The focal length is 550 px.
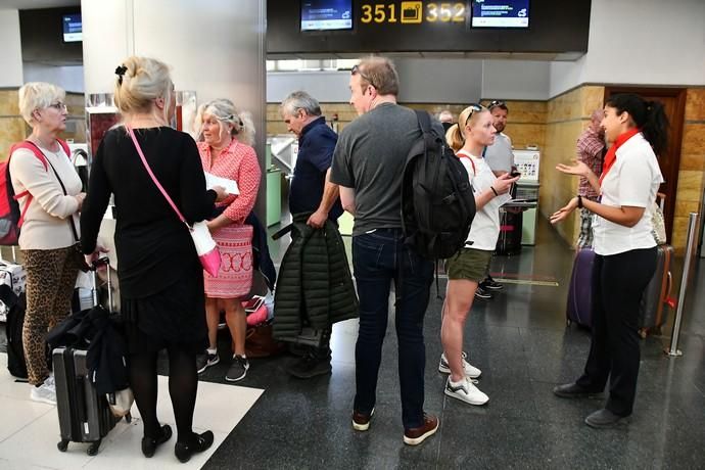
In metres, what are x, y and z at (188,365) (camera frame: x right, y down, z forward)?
(-0.64, 0.51, 2.17)

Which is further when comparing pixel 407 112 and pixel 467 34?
pixel 467 34

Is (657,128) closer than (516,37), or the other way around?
(657,128)

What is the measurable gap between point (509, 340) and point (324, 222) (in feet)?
5.42

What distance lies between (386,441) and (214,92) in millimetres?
2193

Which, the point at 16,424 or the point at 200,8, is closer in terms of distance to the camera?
the point at 16,424

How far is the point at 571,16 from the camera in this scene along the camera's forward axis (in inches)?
255

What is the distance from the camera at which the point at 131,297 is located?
2.04 m

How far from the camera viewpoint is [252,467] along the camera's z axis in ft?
7.27

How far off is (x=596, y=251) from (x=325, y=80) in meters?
9.59

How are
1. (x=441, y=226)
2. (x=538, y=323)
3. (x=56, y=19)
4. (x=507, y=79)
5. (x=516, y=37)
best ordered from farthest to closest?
(x=507, y=79)
(x=56, y=19)
(x=516, y=37)
(x=538, y=323)
(x=441, y=226)

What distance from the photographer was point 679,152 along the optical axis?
6855 millimetres

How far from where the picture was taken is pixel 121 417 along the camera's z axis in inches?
91.7

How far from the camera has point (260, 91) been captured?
3.68 m

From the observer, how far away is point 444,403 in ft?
9.11

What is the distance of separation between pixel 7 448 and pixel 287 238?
5.30 meters

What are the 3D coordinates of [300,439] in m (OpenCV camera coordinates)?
(-0.23, 0.90, 2.43)

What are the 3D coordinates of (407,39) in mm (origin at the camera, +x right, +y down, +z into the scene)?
(667, -2386, 6766)

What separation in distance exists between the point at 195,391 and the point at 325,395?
0.83 m

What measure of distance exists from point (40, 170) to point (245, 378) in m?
1.46

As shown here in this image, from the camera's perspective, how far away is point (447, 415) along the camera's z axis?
2.65 m

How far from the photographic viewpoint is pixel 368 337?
231cm

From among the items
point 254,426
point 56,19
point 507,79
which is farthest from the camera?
point 507,79
